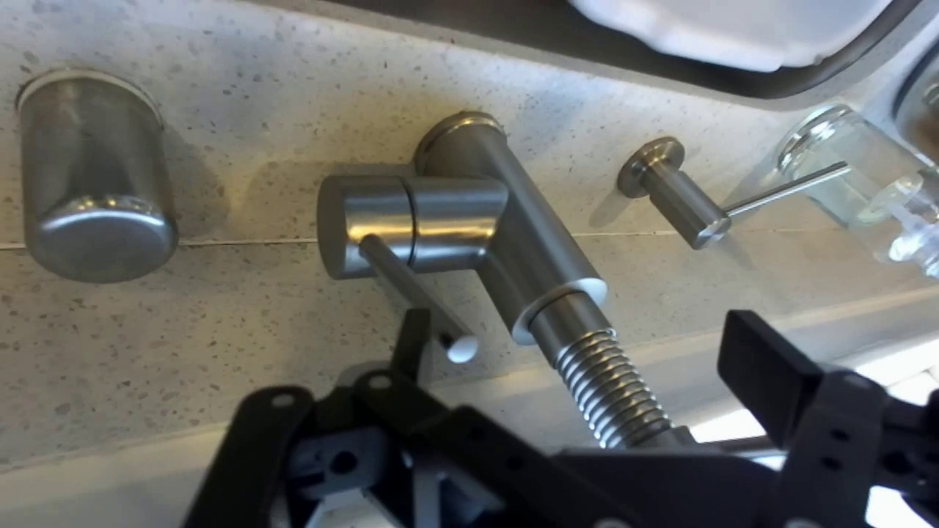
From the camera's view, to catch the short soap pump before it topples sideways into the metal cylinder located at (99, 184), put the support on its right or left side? Left.
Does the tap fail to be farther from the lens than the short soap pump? Yes.
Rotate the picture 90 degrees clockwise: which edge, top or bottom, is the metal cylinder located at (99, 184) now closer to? Top.
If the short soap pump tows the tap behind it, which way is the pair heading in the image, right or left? Right.
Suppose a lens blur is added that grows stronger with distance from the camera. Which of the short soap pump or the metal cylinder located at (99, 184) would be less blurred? The metal cylinder.
